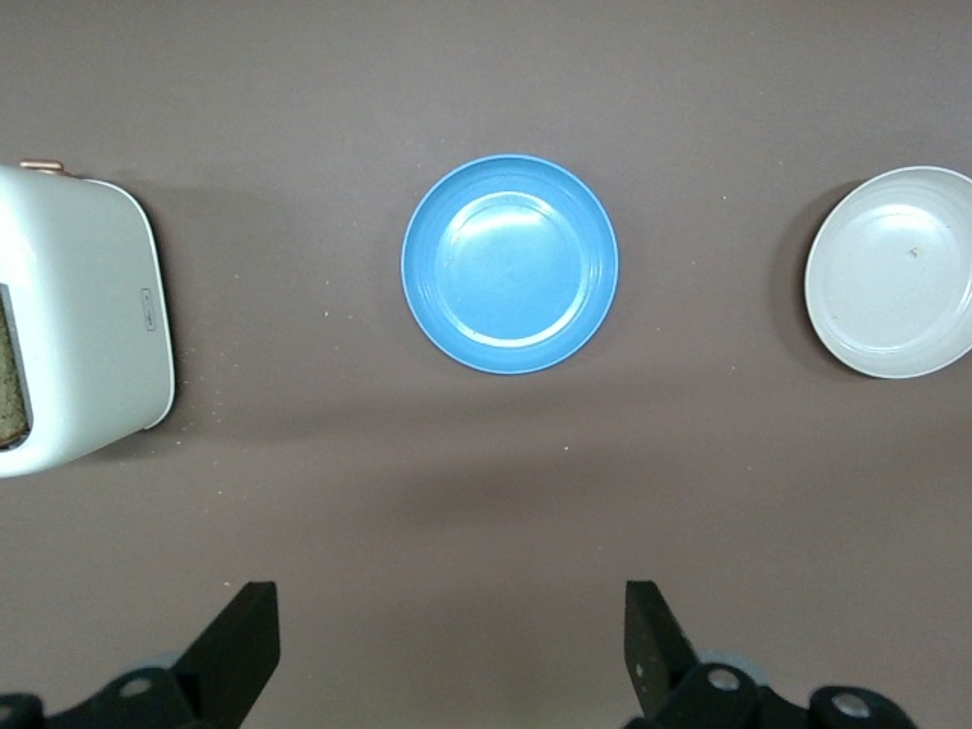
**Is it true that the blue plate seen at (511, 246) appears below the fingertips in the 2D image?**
No.

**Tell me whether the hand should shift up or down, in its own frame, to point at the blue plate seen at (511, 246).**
Up.

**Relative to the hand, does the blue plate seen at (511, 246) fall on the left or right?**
Right.

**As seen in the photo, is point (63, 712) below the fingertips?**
Yes.

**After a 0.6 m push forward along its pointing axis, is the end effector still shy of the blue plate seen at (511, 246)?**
No.

